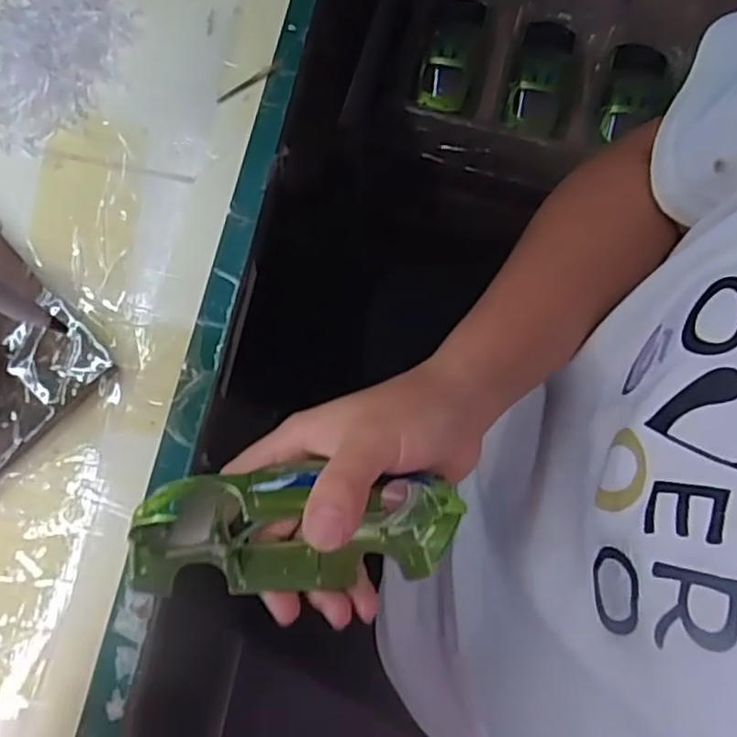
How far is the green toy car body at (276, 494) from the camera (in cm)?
28.4
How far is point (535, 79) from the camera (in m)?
0.588
